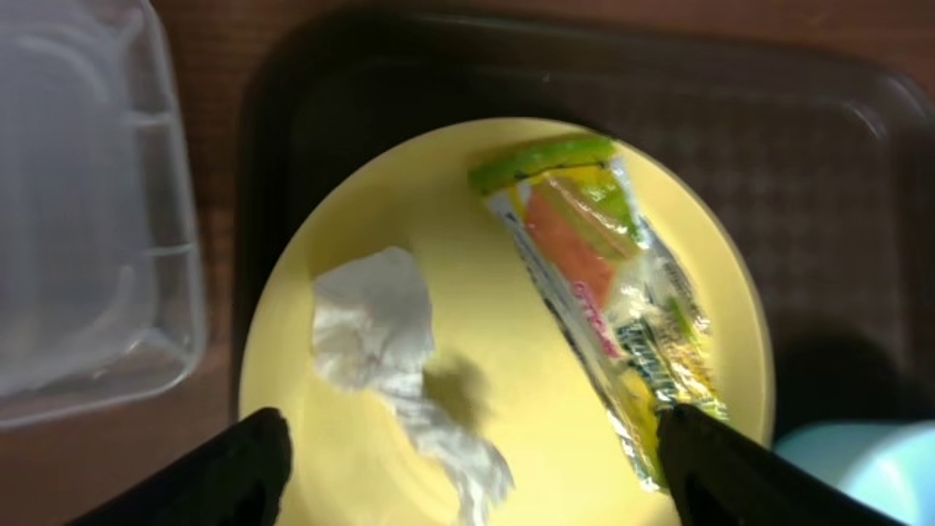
Operator: After going 30 cm forward, am I still short of the black tray seen at (786, 129)? (Y/N)
Robot: N
Operator: After going 20 cm forward, am I still short of the wrapper seen at (605, 271)? (Y/N)
Robot: N
Operator: Camera view: the black tray seen at (786, 129) left or right of the gripper?
Robot: Right
Operator: Is the gripper lined up with the wrapper seen at (605, 271) to within 3 cm? (Y/N)
Robot: N
Operator: Where does the black tray seen at (786, 129) lie vertically with respect to the gripper's line of approach, according to the wrist camera, in cm?
Robot: 3.3 cm up
